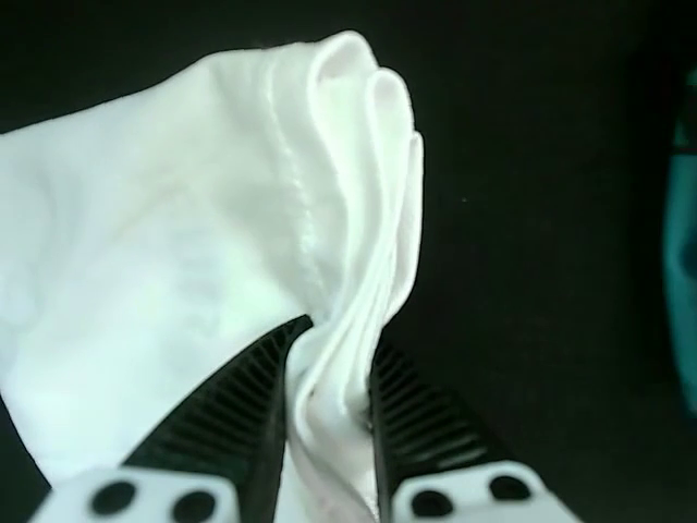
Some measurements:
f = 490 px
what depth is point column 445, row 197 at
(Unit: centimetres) 17.1 centimetres.
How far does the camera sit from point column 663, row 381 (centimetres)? 18.8 centimetres.
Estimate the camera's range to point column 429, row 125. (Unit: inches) 6.5 inches.
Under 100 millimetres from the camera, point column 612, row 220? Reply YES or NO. NO.
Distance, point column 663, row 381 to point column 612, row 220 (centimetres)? 6.9 centimetres.
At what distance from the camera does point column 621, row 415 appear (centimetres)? 19.3 centimetres.
